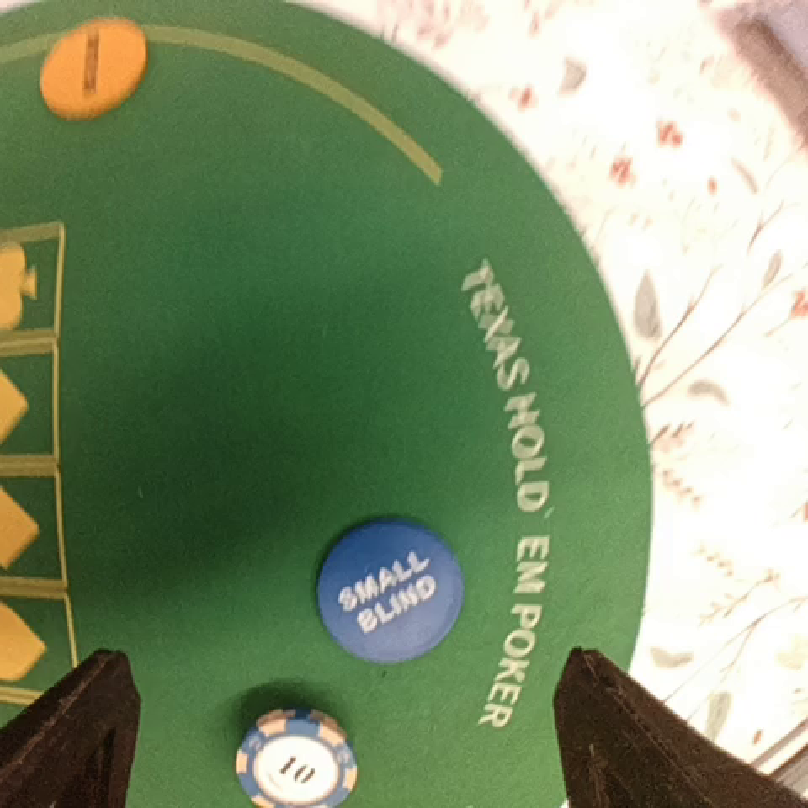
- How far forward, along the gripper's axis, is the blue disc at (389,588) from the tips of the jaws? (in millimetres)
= 65
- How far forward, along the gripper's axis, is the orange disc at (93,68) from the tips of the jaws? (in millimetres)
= 158
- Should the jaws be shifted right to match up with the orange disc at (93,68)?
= No.
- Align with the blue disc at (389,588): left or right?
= right
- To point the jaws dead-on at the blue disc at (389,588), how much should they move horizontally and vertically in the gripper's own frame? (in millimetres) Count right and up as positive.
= (13, -39)
